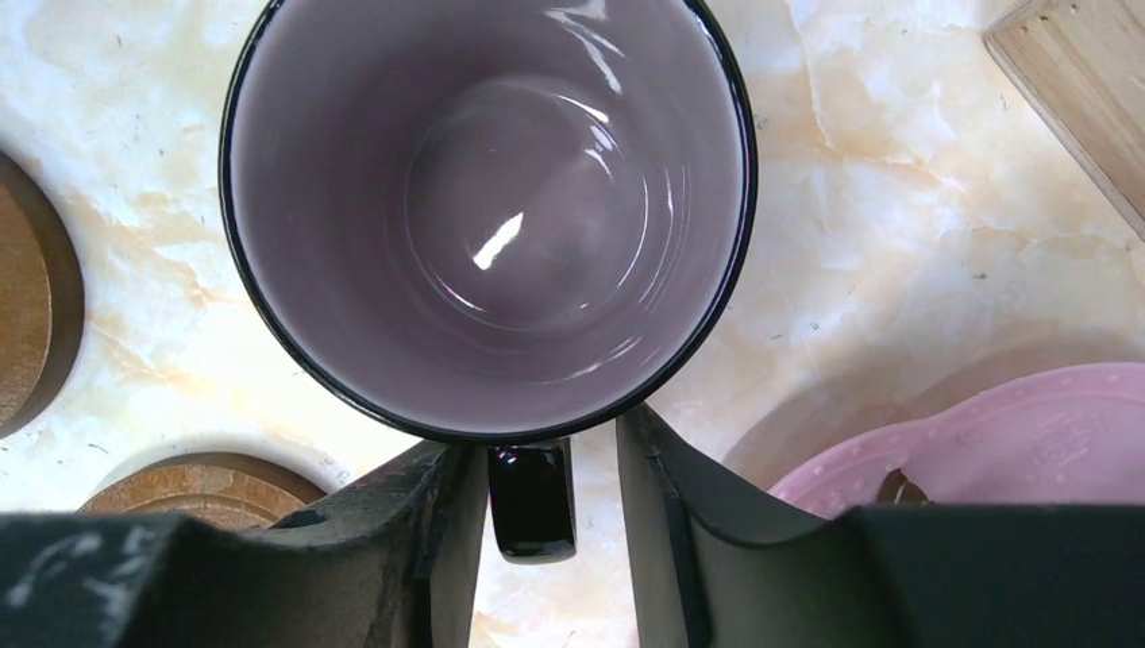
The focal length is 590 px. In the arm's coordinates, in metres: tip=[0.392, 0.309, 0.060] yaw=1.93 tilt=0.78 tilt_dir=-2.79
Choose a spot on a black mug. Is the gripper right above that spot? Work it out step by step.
Black mug: at (486, 151)
Going straight down, the gripper lands at: (557, 408)
Error right in the picture ~ -0.021 m
Error up in the picture ~ 0.069 m
Picture right, in the arm's axes = (cos(yaw), sin(yaw)) = (cos(1.93), sin(1.93)) = (-0.352, 0.936)
Picture up, in the arm's axes = (-sin(yaw), cos(yaw)) = (-0.936, -0.352)
Move = error right * picture right + error up * picture up = -0.021 * (-0.352, 0.936) + 0.069 * (-0.936, -0.352) = (-0.057, -0.044) m
New position = tip + move = (0.392, 0.309) + (-0.057, -0.044) = (0.335, 0.265) m
Distance to move = sqrt((-0.057)**2 + (-0.044)**2) = 0.072 m
Lined up (within 0.02 m)? 0.072 >= 0.02, so no
